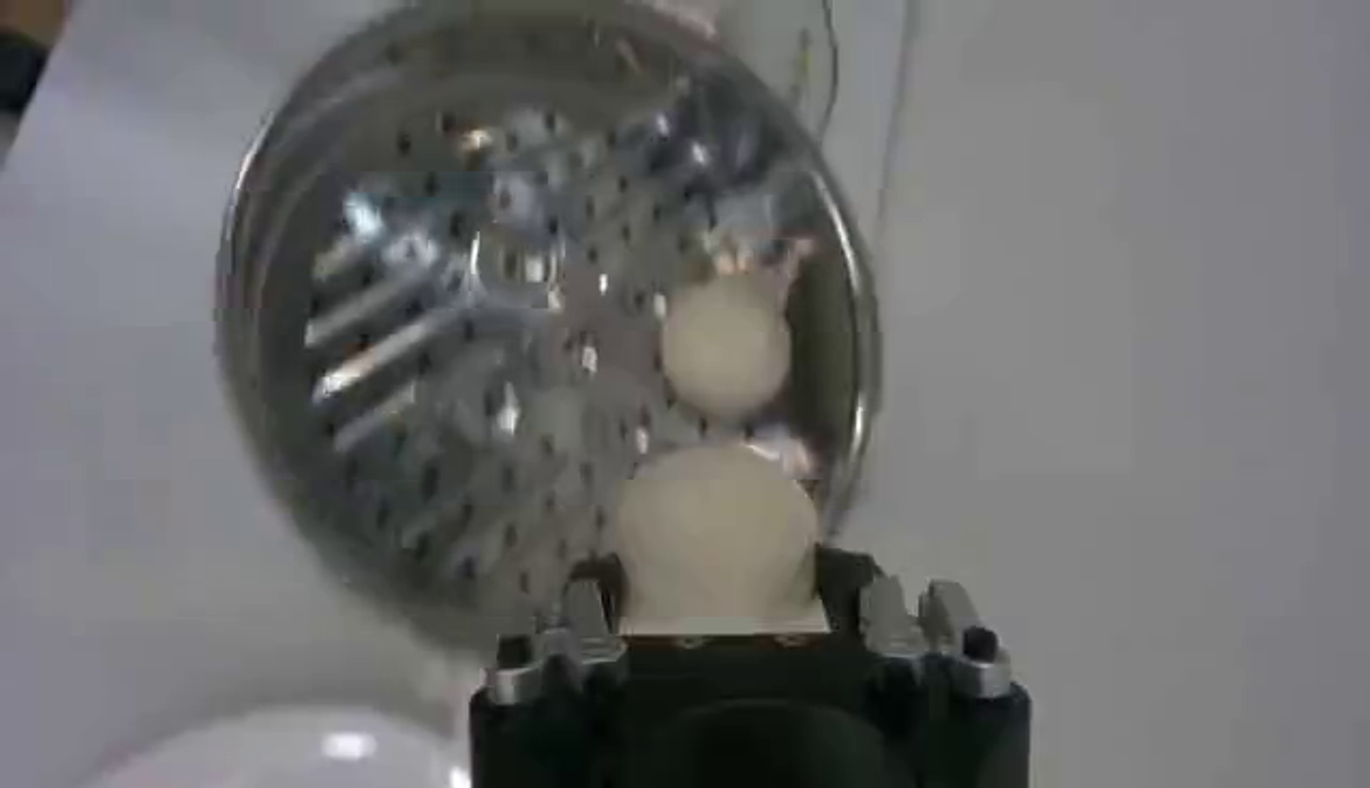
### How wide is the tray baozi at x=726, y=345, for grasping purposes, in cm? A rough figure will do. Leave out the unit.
7

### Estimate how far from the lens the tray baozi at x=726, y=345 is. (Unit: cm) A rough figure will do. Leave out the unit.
36

